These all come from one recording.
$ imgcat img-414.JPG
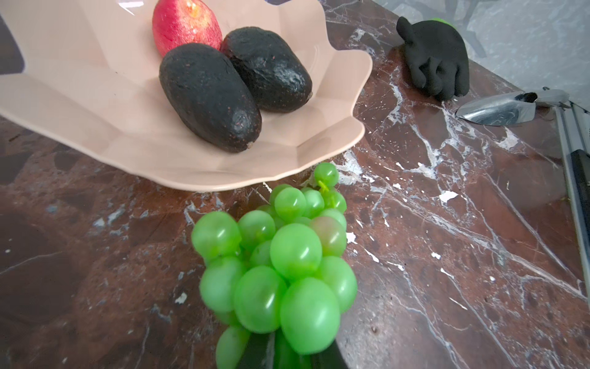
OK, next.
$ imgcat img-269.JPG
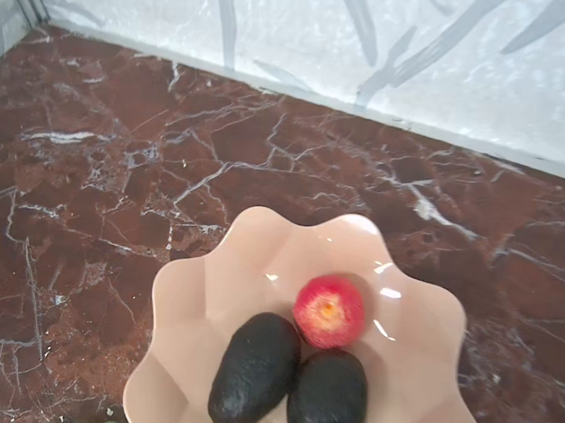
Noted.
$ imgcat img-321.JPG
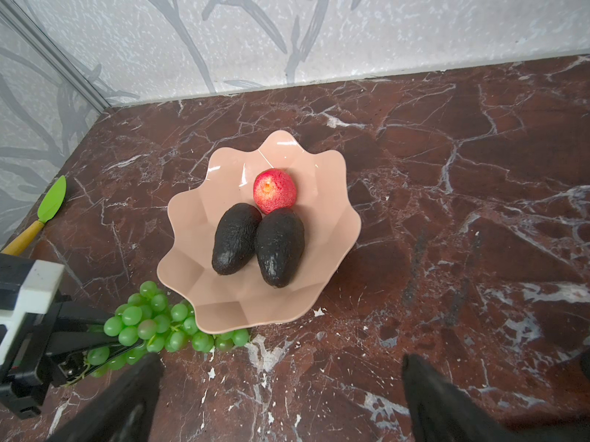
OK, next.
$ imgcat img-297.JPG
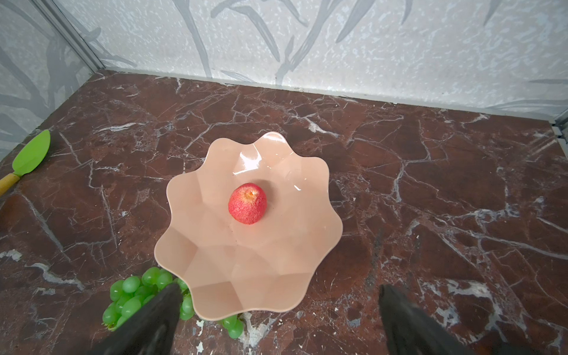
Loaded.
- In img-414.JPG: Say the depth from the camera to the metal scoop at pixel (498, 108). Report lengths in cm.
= 32.0
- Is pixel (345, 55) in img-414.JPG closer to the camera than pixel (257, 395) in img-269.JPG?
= yes
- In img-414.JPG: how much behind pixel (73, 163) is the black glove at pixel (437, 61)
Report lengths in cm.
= 18.4
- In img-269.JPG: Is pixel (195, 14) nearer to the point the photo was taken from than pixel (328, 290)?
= no
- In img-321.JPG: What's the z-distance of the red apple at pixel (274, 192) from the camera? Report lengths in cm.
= 31.3
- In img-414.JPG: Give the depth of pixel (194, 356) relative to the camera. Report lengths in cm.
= 11.6
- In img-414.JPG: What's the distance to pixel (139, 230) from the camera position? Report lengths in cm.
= 14.0
